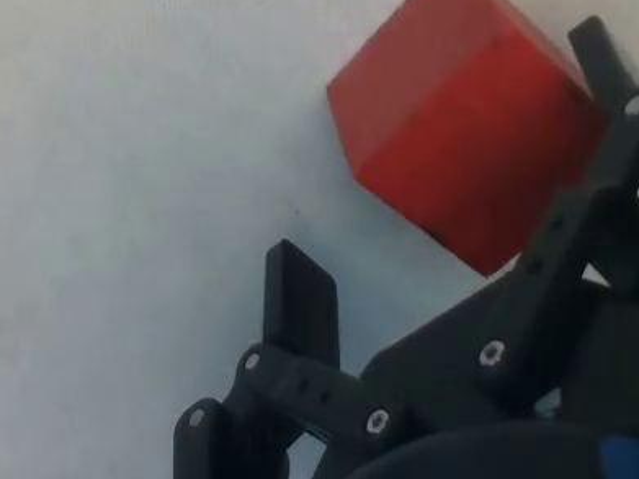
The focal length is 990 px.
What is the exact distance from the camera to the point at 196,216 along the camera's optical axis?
290mm

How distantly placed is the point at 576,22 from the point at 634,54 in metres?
0.021

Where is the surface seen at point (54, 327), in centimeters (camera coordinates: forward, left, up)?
(30.5, 8.2, -2.7)

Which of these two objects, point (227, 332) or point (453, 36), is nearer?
point (453, 36)

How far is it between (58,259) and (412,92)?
122 mm

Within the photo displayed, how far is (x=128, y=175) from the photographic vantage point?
28.0 cm

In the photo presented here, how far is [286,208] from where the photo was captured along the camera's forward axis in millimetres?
292

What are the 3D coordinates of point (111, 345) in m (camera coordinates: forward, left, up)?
(0.311, 0.066, -0.034)

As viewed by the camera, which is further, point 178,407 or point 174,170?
point 178,407

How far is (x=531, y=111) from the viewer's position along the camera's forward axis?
0.746 ft

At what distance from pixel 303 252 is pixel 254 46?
0.199 feet

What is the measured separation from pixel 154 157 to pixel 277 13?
0.053 meters

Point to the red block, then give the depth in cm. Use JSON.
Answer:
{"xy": [464, 110], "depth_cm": 22.6}

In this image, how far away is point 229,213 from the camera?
291 millimetres

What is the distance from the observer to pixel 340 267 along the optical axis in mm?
305

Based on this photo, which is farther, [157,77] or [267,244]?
[267,244]

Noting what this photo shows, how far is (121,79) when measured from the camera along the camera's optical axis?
0.870 ft

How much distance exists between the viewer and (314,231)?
297 mm
